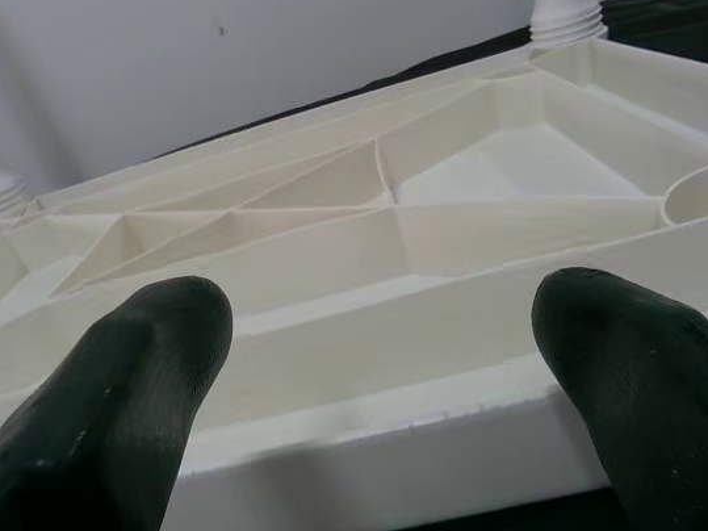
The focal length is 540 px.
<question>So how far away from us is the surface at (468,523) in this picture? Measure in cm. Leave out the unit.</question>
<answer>13.1</answer>
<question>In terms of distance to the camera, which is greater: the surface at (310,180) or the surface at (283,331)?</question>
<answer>surface at (310,180)</answer>
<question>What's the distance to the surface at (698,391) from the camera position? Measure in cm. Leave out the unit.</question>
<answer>6.4</answer>
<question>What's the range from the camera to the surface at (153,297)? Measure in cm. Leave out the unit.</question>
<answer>8.2</answer>
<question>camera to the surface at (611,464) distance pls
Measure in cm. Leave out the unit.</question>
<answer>8.5</answer>
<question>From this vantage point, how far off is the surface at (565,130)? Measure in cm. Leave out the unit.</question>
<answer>29.9</answer>
